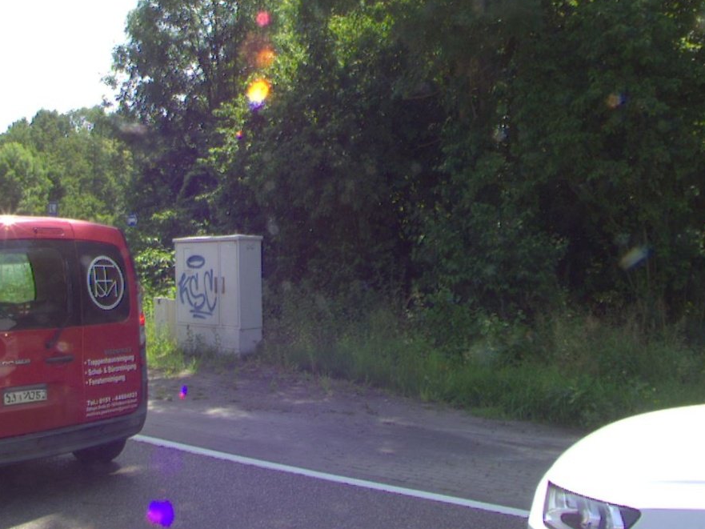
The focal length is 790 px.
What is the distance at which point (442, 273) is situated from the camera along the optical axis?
11.8 metres

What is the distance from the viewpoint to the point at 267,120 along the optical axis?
41.0 feet

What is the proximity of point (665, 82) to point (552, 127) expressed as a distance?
157cm

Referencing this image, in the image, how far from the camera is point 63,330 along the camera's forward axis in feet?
15.4

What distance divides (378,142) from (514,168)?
2814 millimetres

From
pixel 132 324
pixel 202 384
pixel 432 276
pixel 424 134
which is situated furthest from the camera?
pixel 424 134

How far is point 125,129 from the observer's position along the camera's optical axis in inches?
772

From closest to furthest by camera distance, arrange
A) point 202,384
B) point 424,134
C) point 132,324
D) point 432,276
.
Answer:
point 132,324, point 202,384, point 432,276, point 424,134

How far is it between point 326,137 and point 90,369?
8.39 metres

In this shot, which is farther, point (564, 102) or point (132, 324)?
point (564, 102)

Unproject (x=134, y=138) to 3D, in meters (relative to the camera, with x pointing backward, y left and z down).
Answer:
(-19.25, 5.49, -3.05)

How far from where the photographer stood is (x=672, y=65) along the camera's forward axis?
11.9m

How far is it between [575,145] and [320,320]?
13.7ft

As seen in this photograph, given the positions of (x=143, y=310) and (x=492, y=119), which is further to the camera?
(x=492, y=119)

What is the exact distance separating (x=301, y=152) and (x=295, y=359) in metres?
3.87

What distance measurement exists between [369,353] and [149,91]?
11.4 metres

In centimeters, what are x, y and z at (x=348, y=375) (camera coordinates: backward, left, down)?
(-951, 7, 127)

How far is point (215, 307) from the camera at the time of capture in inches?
427

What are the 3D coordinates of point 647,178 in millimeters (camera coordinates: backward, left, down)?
(-12087, -4071, -1177)

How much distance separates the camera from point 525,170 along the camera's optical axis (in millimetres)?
11716

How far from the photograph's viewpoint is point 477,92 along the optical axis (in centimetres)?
1314

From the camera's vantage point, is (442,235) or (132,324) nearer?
(132,324)

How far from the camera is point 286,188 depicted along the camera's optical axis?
12.7 meters
